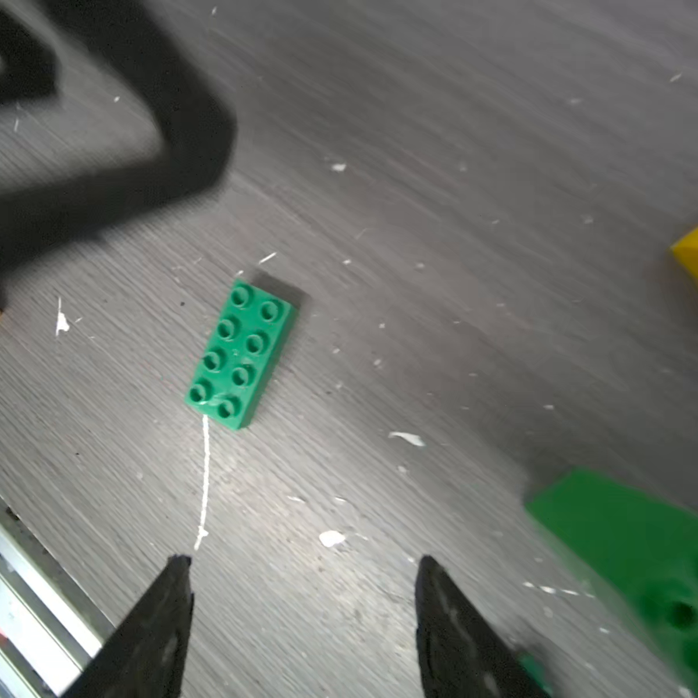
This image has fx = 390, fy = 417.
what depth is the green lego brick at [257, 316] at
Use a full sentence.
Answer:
The z-distance from the camera to the green lego brick at [257, 316] is 18.7cm.
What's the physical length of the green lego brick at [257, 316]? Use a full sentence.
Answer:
The span of the green lego brick at [257, 316] along its longest direction is 6.1cm.
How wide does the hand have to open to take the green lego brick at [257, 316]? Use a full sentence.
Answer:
A grasp on the green lego brick at [257, 316] requires a jaw opening of about 3.4cm.
